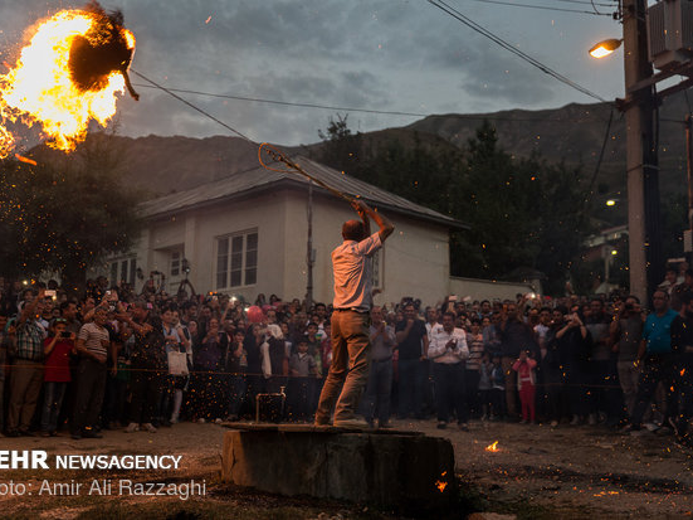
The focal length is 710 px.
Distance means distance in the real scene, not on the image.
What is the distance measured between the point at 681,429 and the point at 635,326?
2.19 meters

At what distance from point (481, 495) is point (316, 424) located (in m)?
1.94

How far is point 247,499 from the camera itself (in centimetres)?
655

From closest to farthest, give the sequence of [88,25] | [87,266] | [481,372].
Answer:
[88,25]
[481,372]
[87,266]

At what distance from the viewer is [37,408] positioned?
11768mm

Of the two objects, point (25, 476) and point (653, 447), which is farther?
point (653, 447)

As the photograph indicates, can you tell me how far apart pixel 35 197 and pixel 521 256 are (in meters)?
25.5

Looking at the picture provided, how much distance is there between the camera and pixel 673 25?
13288 mm

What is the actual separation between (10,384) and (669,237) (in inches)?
1668

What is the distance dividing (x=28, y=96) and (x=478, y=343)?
9.47 metres

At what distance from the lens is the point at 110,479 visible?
7.75 metres

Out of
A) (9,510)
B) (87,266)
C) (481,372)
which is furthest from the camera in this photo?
(87,266)

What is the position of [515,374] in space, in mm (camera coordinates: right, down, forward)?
(3309, 2248, 14059)

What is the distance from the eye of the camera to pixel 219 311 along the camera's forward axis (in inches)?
641

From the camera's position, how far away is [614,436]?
1164cm

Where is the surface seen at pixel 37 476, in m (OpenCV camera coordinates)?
(-3.46, 2.42, 7.93)

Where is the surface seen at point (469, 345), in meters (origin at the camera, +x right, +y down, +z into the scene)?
(2.52, 1.75, 14.63)

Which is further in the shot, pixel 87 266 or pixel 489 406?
pixel 87 266

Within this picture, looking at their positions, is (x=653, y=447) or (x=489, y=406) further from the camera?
(x=489, y=406)

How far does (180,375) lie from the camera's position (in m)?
13.4

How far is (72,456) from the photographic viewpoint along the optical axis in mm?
9547

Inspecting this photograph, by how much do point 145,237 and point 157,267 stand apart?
56.5 inches

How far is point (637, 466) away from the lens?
926cm
